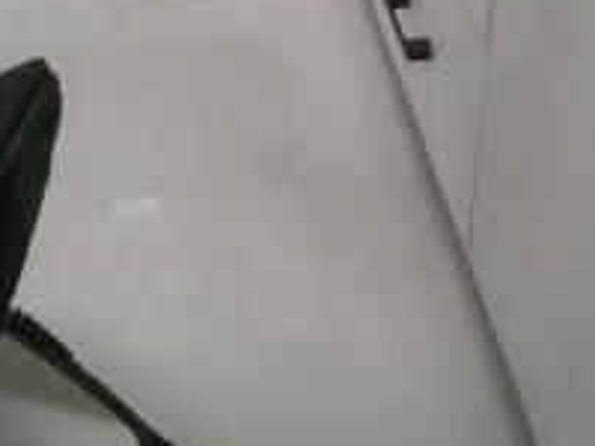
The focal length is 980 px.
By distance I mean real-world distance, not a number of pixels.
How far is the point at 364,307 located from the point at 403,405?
10.7 centimetres

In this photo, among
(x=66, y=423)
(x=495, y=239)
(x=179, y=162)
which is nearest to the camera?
(x=66, y=423)

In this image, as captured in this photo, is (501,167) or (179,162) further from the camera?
(179,162)

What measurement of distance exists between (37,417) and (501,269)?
32.9cm

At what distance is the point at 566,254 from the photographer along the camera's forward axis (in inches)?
21.23

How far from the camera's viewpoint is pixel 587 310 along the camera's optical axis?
1.699 feet

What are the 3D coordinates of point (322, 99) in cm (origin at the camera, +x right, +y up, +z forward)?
(2.7, 13.9, 108.2)

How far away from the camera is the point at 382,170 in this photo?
3.282 ft

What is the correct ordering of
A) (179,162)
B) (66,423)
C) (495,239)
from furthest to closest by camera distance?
(179,162) > (495,239) > (66,423)

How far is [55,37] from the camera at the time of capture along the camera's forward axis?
120.7 cm

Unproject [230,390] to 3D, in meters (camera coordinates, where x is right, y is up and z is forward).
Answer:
(-0.056, -0.140, 0.843)

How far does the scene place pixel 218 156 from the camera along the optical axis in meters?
1.04

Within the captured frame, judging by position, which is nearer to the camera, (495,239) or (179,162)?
(495,239)

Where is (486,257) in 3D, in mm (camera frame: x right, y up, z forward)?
(142, -26, 733)

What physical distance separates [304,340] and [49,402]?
0.34 metres

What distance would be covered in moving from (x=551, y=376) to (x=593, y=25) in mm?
243

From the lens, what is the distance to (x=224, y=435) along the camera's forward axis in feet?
2.68

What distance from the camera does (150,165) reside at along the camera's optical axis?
3.406 feet

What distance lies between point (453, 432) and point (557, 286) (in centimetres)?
26.0

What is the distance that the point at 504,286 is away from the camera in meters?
0.69

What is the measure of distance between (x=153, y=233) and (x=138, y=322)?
0.349 ft

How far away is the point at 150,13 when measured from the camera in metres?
1.23
